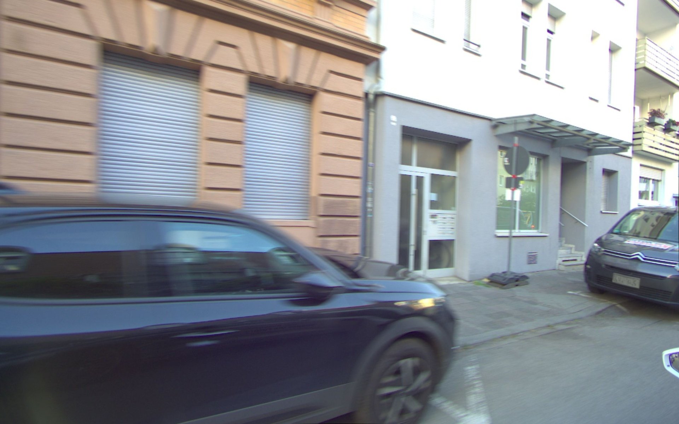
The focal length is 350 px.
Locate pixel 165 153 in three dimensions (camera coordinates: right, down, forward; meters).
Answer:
(-2.48, -0.82, 4.89)

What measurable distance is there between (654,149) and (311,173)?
46.8 feet

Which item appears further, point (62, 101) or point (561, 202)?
point (561, 202)

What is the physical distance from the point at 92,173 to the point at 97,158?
0.34m

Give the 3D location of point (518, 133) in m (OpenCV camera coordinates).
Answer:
(4.27, -1.90, 8.45)

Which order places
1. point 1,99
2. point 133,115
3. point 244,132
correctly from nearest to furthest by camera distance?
point 1,99, point 133,115, point 244,132

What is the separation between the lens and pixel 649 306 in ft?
21.4

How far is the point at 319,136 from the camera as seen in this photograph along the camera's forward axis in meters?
5.82

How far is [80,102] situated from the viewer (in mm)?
4113

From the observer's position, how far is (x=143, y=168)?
4771mm

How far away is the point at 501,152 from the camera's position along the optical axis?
8666mm

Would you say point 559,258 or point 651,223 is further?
point 559,258

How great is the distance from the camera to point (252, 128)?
5504mm

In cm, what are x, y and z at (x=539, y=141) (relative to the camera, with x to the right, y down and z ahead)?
(510, -181, 898)

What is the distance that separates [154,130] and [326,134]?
257 cm

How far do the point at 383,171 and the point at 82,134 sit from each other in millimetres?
4424

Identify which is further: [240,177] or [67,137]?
[240,177]

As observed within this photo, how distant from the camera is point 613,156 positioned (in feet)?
38.9

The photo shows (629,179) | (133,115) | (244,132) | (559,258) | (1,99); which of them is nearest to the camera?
(1,99)

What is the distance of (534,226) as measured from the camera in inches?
367

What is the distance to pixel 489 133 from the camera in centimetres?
786

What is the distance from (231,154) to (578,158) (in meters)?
9.77

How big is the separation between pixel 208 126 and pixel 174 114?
548 mm
